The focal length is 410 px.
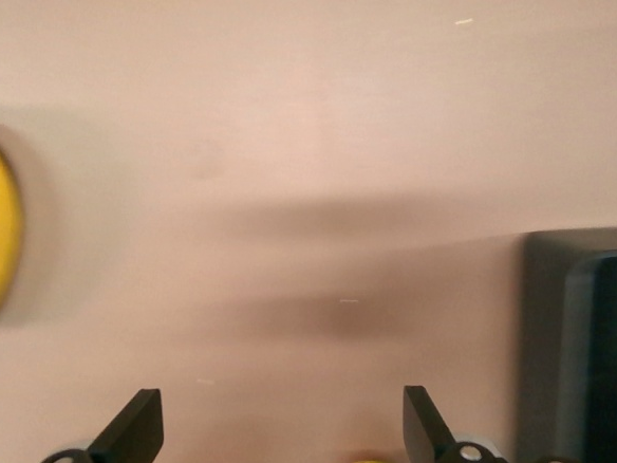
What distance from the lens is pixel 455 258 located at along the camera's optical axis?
32.2cm

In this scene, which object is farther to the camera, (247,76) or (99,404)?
(99,404)

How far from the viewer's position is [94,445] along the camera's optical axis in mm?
114

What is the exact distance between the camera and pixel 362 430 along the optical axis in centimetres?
35.6

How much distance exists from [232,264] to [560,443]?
261 millimetres

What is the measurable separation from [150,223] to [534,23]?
0.323 m

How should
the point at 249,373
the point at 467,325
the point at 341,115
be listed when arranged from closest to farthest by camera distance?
the point at 341,115 < the point at 467,325 < the point at 249,373

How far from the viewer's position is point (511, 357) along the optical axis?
0.333 metres

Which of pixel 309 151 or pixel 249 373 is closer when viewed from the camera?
pixel 309 151

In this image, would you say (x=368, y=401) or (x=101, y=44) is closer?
(x=101, y=44)

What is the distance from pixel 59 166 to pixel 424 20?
30.3 centimetres

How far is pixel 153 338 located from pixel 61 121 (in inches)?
7.62

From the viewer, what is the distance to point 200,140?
0.320m

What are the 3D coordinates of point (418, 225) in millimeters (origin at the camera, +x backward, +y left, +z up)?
(-319, -86, 4)

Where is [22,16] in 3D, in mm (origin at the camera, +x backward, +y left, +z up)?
(-313, 216, 163)

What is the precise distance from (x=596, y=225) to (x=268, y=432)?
0.321 metres

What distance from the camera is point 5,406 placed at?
1.248ft

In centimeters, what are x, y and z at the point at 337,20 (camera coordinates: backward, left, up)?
(-29.7, -2.1, 15.2)

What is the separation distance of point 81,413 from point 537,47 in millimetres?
487

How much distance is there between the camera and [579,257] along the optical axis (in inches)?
9.27

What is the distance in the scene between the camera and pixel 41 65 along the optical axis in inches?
12.55

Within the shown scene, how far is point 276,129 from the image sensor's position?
12.37 inches

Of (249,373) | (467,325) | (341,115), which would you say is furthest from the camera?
(249,373)
